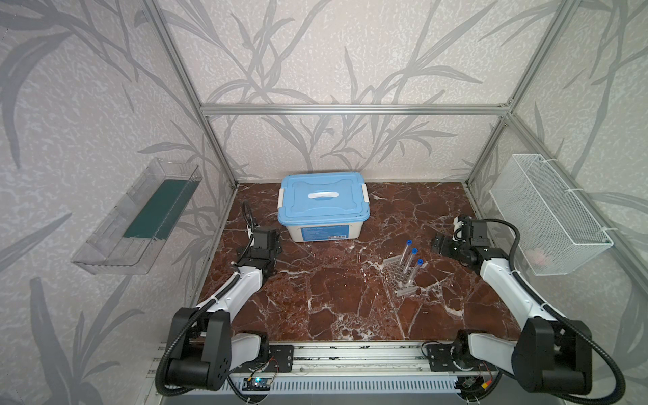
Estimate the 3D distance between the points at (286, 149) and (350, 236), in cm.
49.4
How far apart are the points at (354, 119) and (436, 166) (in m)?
0.490
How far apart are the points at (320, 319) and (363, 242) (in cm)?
33.6
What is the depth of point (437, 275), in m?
0.930
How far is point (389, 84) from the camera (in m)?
0.920
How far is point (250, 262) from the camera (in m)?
0.643
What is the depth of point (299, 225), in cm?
88.3
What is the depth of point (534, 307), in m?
0.456
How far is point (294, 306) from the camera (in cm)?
85.6
